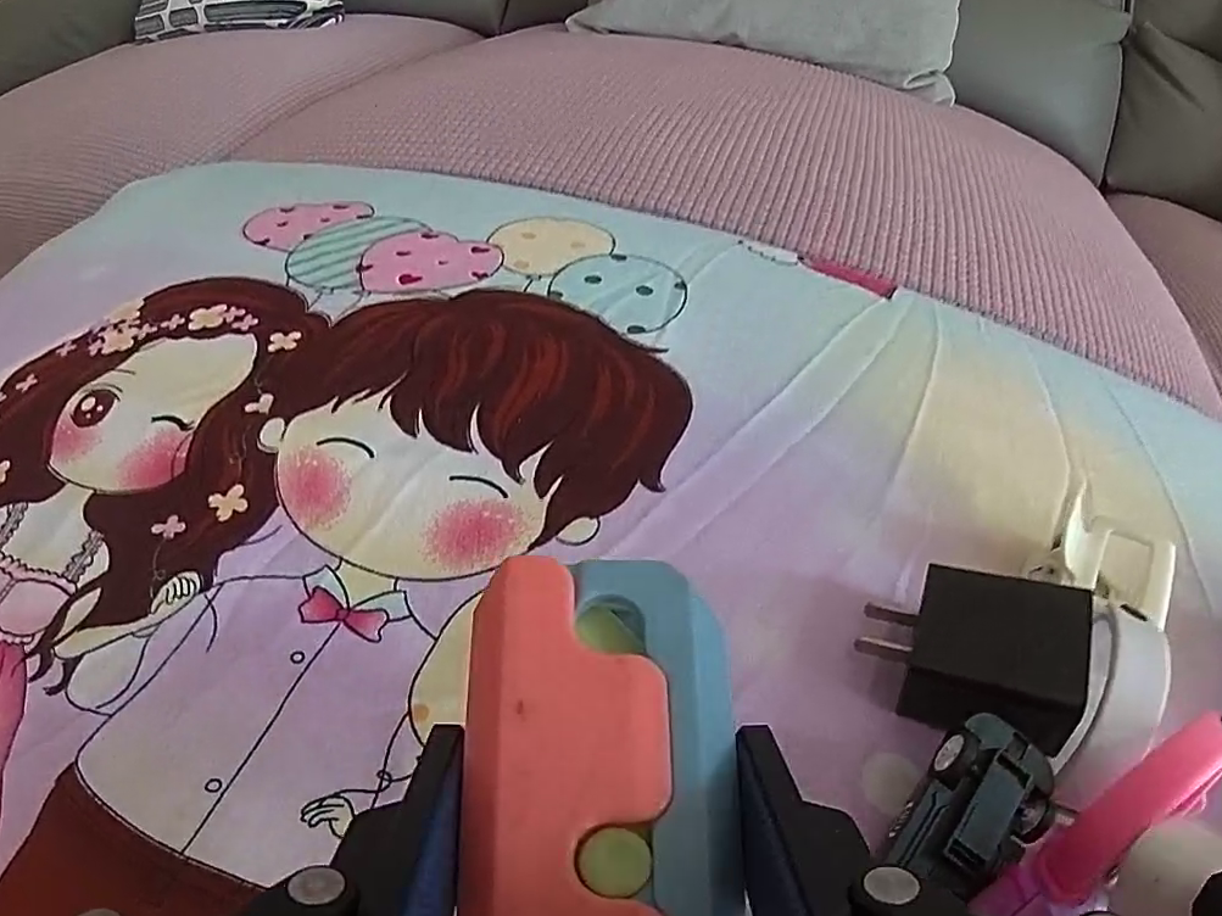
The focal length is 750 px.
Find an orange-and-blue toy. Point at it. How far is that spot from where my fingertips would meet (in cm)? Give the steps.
Where the fingertips would meet: pixel (592, 751), depth: about 13.1 cm
Orange-and-blue toy: pixel (600, 880), depth: about 9.6 cm
Forward = object depth - fingertip depth = 9.6 - 13.1 = -3.5 cm
Right of the fingertips: about 0.1 cm
Down from the fingertips: about 0.9 cm
Straight-line distance = sqrt(forward^2 + right^2 + down^2) = sqrt((-3.5)^2 + 0.1^2 + 0.9^2) = 3.6 cm
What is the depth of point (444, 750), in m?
0.108
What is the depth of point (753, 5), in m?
0.580
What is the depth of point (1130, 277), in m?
0.416
